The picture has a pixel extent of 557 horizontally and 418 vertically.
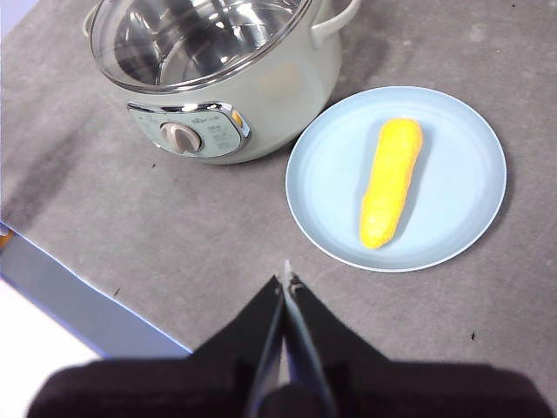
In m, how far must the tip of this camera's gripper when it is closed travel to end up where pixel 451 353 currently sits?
0.239

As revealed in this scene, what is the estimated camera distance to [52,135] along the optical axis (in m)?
0.558

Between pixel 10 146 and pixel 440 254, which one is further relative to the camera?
pixel 10 146

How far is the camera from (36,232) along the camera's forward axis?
0.487 meters

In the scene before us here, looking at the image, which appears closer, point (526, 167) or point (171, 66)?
point (526, 167)

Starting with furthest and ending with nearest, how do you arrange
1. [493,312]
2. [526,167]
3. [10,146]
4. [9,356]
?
[10,146], [9,356], [526,167], [493,312]

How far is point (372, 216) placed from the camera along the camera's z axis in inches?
13.58

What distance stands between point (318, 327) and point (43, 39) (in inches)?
31.09

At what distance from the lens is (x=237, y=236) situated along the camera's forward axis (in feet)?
1.343

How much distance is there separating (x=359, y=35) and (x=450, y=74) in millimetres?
126

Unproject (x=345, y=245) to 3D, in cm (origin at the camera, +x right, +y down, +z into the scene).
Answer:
(5.7, 3.5, 36.9)

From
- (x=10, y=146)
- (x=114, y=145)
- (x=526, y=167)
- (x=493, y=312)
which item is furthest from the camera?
(x=10, y=146)

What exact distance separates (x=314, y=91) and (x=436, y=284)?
0.213 metres

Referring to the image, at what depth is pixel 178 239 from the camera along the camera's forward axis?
0.427 meters

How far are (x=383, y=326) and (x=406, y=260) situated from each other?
2.39 inches

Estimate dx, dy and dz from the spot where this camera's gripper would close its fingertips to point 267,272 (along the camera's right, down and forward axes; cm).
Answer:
(-1.7, 3.7, 25.0)

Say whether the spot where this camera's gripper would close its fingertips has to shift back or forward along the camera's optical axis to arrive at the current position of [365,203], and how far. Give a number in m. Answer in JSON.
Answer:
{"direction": "forward", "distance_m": 0.222}

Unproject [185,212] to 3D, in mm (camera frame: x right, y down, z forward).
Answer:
(-112, 6, 440)

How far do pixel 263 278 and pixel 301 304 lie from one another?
28.1 cm

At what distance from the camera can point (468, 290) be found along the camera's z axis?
32.9 centimetres

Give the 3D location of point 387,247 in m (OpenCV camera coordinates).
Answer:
(0.093, 0.036, 0.357)

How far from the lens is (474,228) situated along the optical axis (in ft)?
1.107

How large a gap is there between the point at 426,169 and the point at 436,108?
66mm

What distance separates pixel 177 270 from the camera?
0.411 metres

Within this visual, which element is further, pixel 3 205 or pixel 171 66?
pixel 3 205

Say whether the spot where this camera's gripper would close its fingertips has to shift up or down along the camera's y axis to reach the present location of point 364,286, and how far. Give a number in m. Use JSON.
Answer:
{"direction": "down", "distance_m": 0.045}

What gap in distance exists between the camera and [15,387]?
1.331 feet
